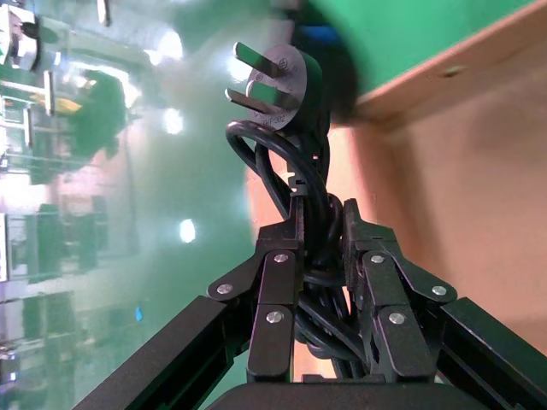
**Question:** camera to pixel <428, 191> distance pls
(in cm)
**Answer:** ~30.7 cm

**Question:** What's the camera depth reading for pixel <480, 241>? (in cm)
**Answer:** ~27.9 cm

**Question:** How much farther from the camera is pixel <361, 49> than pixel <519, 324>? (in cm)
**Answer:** ~9.2 cm

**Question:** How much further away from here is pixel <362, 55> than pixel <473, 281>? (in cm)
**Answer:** ~7.0 cm

